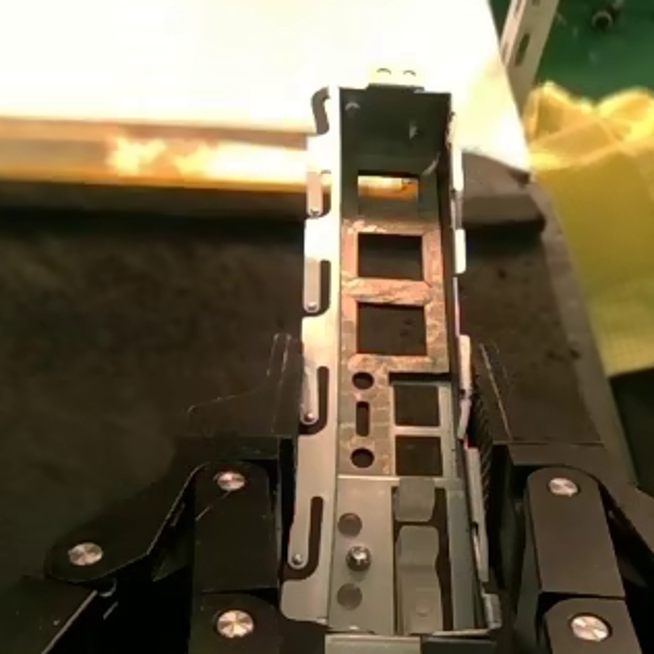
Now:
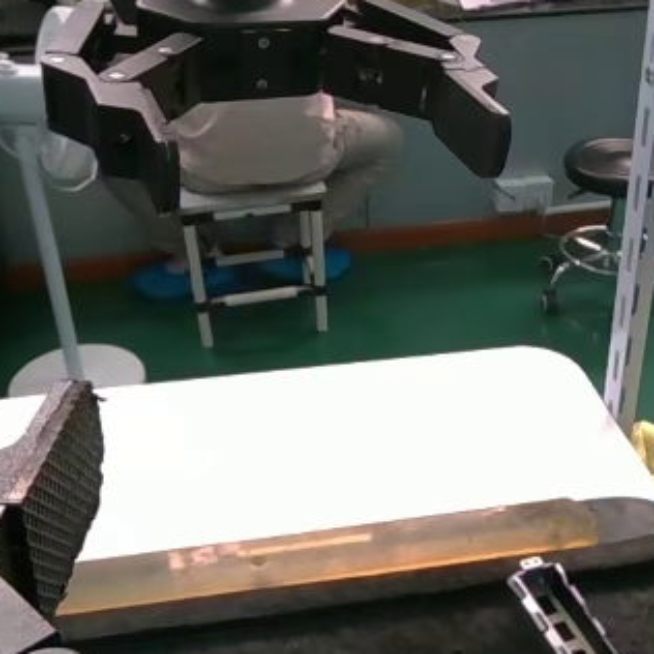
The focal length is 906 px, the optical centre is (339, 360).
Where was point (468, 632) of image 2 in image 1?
[206, 270]
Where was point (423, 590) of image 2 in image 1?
[165, 212]
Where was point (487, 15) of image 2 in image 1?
out of view
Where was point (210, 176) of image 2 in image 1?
out of view
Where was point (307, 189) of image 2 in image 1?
out of view
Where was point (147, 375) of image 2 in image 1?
out of view
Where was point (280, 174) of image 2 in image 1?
out of view
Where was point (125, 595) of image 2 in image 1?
out of view
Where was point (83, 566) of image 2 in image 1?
out of view
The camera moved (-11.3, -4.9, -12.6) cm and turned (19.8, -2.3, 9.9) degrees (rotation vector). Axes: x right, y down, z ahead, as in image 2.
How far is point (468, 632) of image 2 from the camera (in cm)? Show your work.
In image 1: (206, 270)
Lens distortion: small
Corrected for the turn = (206, 270) rotated by (-19.8, 2.3, -9.9) degrees = (254, 608)
Parallax in x = 254 - 468 = -214 px
Pixels from centre = 254 - 339 = -85 px
Depth = (focal length * move right - pixels from centre * move ahead) / parallax = (906 * (-11.3) - (-85) * (-12.6)) / (-214) = (-10237.8 - 1071) / (-214) = -11308.8 / (-214) = 52.8 cm
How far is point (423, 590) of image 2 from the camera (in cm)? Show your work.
In image 1: (165, 212)
Lens distortion: small
Corrected for the turn = (165, 212) rotated by (-19.8, 2.3, -9.9) degrees = (206, 556)
Parallax in x = 206 - 423 = -217 px
Pixels from centre = 206 - 339 = -133 px
Depth = (focal length * move right - pixels from centre * move ahead) / parallax = (906 * (-11.3) - (-133) * (-12.6)) / (-217) = (-10237.8 - 1675.8) / (-217) = -11913.6 / (-217) = 54.9 cm
